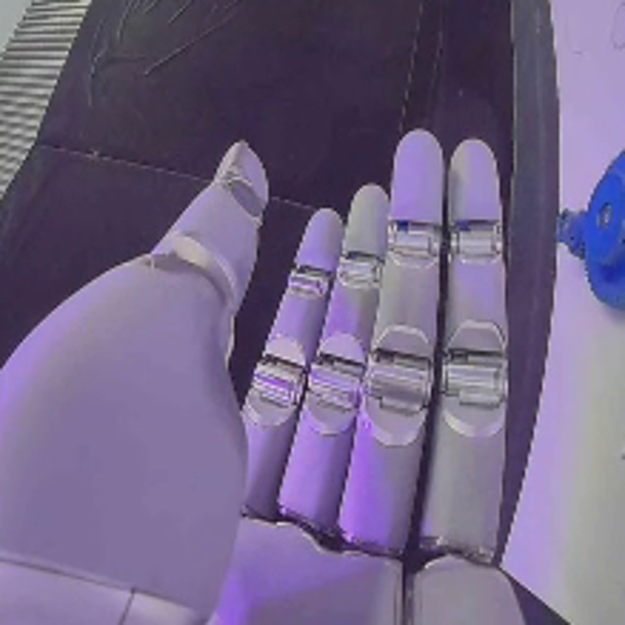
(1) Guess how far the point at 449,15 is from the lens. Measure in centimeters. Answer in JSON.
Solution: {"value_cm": 80.4}
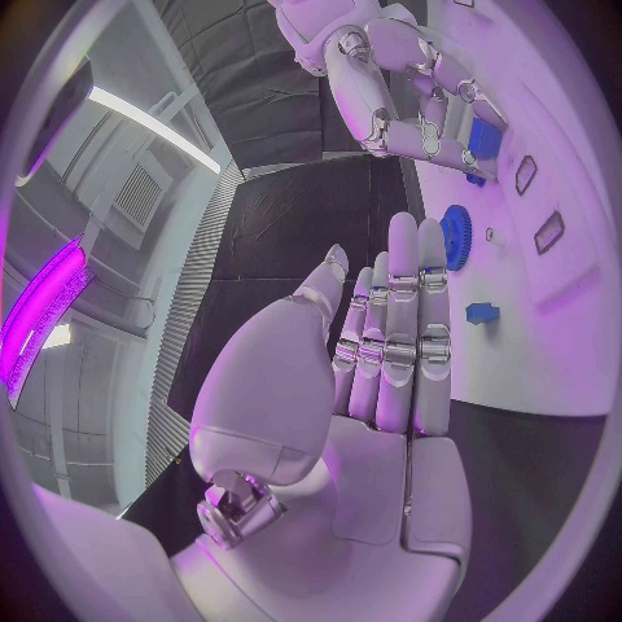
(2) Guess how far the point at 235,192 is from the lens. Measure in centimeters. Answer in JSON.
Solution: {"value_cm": 154.6}
